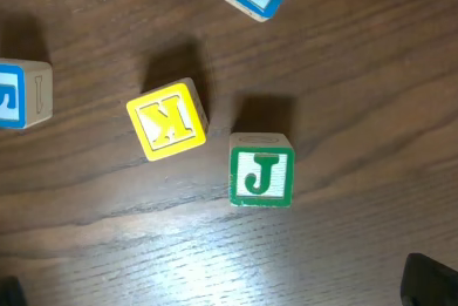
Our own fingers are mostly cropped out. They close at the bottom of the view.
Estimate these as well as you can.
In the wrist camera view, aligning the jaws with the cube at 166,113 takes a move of 16 mm left and 17 mm up.
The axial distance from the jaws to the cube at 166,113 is 96 mm.
